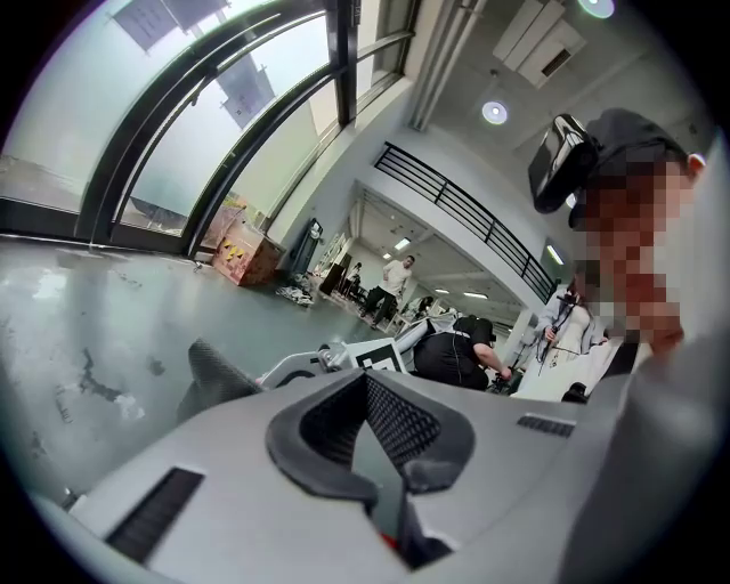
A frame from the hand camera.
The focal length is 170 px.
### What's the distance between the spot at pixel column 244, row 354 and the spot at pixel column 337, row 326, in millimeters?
Just about 1455 millimeters.

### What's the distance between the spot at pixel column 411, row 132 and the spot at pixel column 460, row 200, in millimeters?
Just about 1986 millimeters.

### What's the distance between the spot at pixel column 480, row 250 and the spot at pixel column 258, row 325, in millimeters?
Just about 4097 millimeters.

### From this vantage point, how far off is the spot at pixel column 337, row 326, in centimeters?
Looks like 213.3 centimeters.

